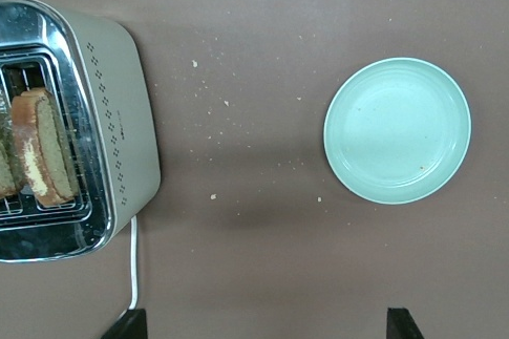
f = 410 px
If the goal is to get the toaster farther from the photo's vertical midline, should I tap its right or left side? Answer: right
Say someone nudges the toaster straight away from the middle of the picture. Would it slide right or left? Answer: left
